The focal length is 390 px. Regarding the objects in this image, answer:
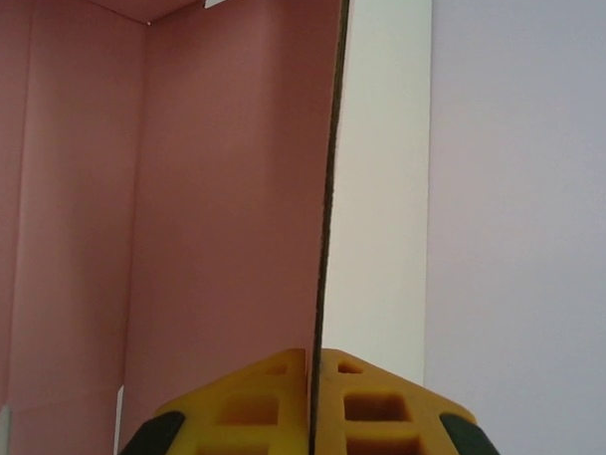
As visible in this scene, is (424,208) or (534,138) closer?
(534,138)

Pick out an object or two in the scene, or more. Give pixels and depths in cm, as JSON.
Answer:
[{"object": "side wall", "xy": [228, 204], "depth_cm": 10.6}]

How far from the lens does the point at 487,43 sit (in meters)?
0.407

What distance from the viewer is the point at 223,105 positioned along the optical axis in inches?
4.23

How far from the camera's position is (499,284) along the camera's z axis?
0.445 metres

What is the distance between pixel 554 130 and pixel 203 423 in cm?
44.2

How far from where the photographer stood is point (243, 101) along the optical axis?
4.07 inches

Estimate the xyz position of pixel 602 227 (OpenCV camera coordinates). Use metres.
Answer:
(0.297, 0.000, 0.376)

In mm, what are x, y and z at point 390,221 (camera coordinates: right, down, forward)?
(87, -6, 385)

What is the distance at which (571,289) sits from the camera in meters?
0.401

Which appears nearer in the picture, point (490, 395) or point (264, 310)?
point (264, 310)

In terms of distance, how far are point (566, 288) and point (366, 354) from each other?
23.1 cm

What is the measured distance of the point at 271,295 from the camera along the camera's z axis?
0.320ft

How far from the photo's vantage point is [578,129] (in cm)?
37.4

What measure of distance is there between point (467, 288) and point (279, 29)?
1.450ft

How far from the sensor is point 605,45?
35.1 centimetres

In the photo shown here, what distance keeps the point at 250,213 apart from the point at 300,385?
0.149 ft
